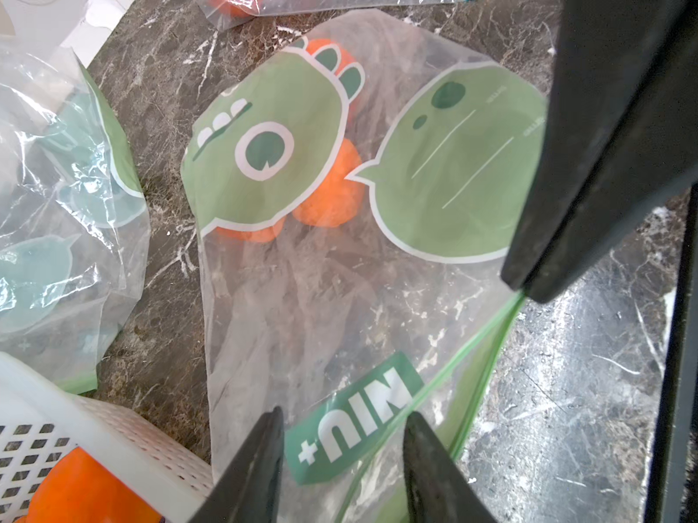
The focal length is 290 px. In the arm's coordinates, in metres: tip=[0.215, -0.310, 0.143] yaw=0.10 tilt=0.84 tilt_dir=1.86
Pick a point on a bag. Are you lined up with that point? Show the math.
Bag: pixel (37, 235)
Going straight down, the gripper lands at: (379, 396)
Error right in the picture ≈ -0.285 m
Error up in the picture ≈ 0.124 m
Picture right, in the arm's axes = (cos(yaw), sin(yaw)) = (cos(0.10), sin(0.10)) = (0.995, 0.100)
Picture up, in the arm's axes = (-sin(yaw), cos(yaw)) = (-0.100, 0.995)
Move = error right * picture right + error up * picture up = -0.285 * (0.995, 0.100) + 0.124 * (-0.100, 0.995) = (-0.296, 0.095) m
New position = tip + move = (0.215, -0.310) + (-0.296, 0.095) = (-0.081, -0.215) m
Distance to move = sqrt((-0.296)^2 + 0.095^2) = 0.311 m
Lined up (within 0.02 m)? 0.311 >= 0.02, so no
